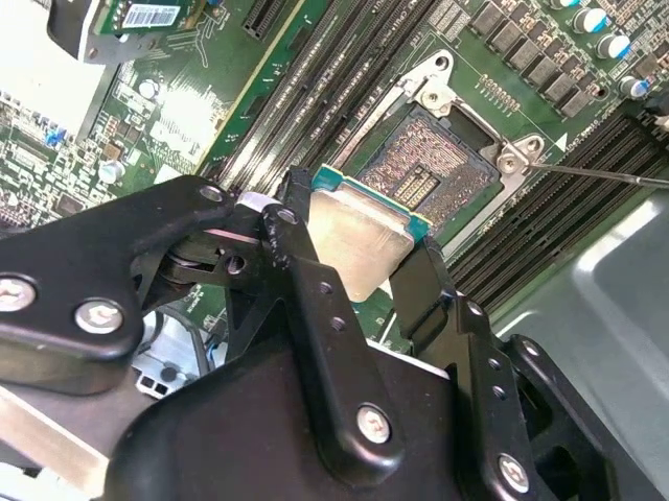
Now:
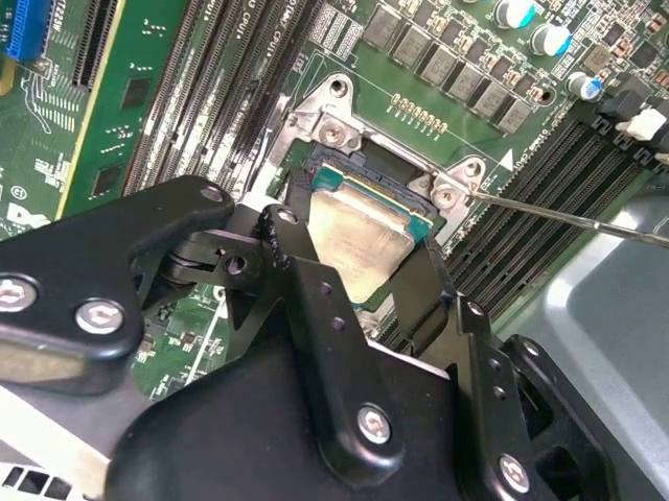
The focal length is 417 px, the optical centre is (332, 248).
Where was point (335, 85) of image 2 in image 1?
[439, 60]
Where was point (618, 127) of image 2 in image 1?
[656, 122]
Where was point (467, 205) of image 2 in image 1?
[524, 174]
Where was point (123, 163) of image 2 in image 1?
[266, 95]
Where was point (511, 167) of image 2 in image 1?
[564, 148]
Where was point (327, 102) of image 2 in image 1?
[432, 73]
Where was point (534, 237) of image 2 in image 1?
[577, 208]
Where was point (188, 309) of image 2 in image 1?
hidden
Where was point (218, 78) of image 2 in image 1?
[350, 42]
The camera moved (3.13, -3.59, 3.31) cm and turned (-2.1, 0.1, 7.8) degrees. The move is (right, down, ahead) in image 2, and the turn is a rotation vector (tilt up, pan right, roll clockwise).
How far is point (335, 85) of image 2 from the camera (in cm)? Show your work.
Same point in image 1: (439, 60)
Lens distortion: small
With the camera's turn undone = (439, 60) rotated by (2.1, -0.1, -7.8) degrees = (412, 28)
Parallax in x = 412 − 335 = 77 px
Pixels from centre = 412 − 332 = 80 px
Depth = (focal length × move right − pixels from centre × move ahead) ÷ parallax = (417 × 3.13 − 80 × 3.31) ÷ 77 = (1305.21 − 264.8) ÷ 77 = 1040.41 ÷ 77 = 13.5 cm
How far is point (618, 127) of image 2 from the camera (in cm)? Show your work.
Same point in image 1: (656, 122)
Lens distortion: small
With the camera's turn undone = (656, 122) rotated by (2.1, -0.1, -7.8) degrees = (638, 62)
Parallax in y = 62 − 127 = -65 px
Pixels from centre = 62 − 248 = -186 px
Depth = (focal length × move down − pixels from centre × move ahead) ÷ parallax = (417 × (-3.59) − (-186) × 3.31) ÷ (-65) = (-1497.03 − (-615.66)) ÷ (-65) = -881.37 ÷ (-65) = 13.6 cm
